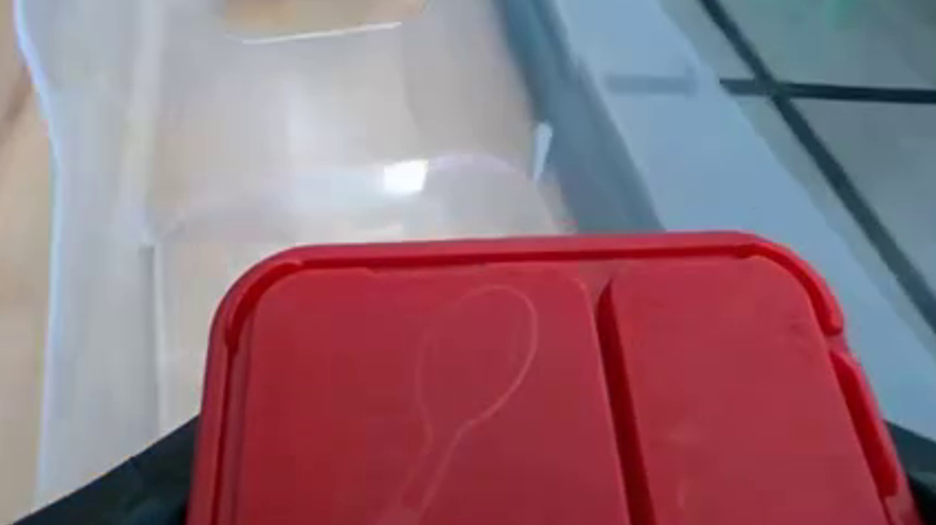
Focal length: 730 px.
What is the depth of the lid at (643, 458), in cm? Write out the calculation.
True size ≈ 6.6 cm
Edges: (197, 458), (897, 458)
Size in the image = 897 - 197 = 700 px
Depth = focal length · true size / size in the image = 730 · 6.6 / 700 = 6.9 cm
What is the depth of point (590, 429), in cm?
6.8
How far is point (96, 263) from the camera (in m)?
0.206
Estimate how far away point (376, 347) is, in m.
0.072
